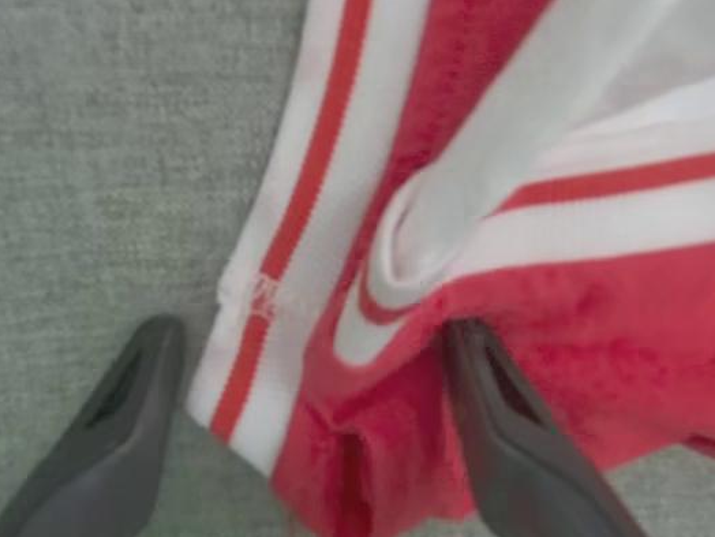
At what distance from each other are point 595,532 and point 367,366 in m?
0.04

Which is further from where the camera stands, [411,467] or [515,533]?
[411,467]

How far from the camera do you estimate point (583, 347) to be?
0.347ft

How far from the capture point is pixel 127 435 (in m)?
0.08

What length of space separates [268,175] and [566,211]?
0.145 feet

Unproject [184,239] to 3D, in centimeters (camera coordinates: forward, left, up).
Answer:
(9.0, 2.4, 0.4)

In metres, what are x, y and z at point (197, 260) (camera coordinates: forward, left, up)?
(0.090, 0.022, 0.001)

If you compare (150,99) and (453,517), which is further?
(453,517)

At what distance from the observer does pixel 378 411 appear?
10.1cm

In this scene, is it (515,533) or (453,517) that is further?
(453,517)

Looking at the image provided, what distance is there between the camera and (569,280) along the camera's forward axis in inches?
3.99

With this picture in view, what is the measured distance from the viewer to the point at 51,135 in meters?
0.08

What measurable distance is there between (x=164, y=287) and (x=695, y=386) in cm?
8.3

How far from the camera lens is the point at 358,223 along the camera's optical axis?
0.311 feet

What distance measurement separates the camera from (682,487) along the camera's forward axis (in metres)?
0.12

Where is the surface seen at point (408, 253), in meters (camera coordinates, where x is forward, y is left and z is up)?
(0.092, -0.007, 0.002)

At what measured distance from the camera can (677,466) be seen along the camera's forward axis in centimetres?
11.9

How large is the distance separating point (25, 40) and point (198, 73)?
0.072 feet

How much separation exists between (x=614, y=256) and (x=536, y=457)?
1.48 inches

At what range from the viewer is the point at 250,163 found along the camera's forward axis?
90mm
